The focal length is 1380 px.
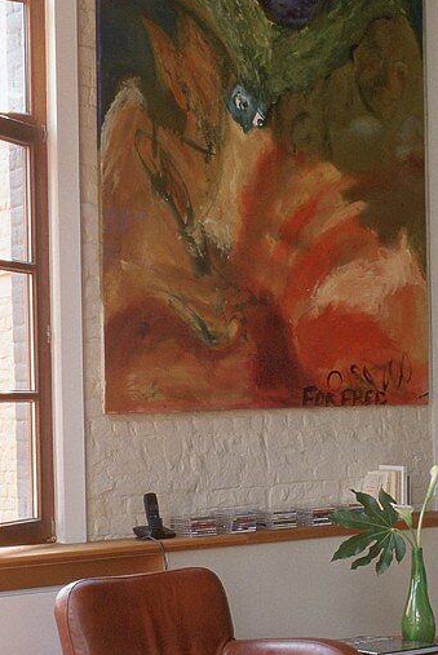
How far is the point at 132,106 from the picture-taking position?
232 inches

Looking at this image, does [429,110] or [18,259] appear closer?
[18,259]

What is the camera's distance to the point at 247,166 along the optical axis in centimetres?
623

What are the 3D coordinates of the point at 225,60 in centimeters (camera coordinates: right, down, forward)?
(3, -116, 619)

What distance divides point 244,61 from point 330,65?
0.51 meters

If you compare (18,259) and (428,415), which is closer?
(18,259)

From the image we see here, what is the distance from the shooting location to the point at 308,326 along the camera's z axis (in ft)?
21.0

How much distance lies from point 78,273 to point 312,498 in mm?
1593

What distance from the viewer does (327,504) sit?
6439mm

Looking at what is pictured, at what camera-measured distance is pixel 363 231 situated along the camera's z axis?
6624 millimetres

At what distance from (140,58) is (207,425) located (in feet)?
5.17

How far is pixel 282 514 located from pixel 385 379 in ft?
3.11

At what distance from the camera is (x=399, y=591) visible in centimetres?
632

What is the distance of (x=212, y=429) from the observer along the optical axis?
6069mm

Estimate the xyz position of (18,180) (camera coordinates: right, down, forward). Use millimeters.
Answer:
(-799, -583, 5642)

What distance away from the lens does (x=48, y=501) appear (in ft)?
18.4

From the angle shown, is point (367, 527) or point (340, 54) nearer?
point (367, 527)

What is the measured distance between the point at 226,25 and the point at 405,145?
3.81 feet

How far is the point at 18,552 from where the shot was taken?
5.28 m

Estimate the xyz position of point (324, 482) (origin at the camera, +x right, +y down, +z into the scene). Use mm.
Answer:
(498, 728, 6449)

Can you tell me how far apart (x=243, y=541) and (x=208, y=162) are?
1653 millimetres
